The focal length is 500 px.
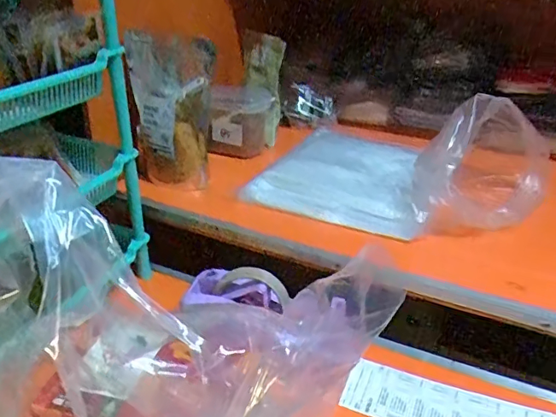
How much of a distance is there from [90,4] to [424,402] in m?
0.588

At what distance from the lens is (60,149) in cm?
72.3

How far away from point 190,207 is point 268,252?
7.65 inches

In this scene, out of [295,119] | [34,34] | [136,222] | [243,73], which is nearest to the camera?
[34,34]

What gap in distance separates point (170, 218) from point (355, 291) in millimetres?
312

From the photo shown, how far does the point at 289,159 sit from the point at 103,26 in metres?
0.370

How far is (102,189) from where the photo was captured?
2.197ft

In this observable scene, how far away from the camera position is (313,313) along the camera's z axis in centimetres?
58.4

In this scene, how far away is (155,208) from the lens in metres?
0.762

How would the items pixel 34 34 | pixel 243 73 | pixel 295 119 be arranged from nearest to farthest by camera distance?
1. pixel 34 34
2. pixel 243 73
3. pixel 295 119

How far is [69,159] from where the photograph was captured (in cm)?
73.3

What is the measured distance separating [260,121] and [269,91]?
0.059 meters

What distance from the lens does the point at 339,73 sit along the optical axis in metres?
1.089

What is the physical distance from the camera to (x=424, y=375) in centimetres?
59.6

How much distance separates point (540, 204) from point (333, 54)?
20.00 inches

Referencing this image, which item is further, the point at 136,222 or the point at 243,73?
the point at 243,73

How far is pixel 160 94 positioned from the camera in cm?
80.1

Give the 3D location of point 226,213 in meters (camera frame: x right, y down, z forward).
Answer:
(-0.085, 0.008, 0.838)

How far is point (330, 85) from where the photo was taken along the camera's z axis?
1.144 m

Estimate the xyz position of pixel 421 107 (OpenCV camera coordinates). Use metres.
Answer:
(0.299, -0.211, 1.050)

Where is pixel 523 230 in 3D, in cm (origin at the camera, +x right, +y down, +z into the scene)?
(40.8, 3.6, 83.9)

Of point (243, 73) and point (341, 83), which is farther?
point (341, 83)
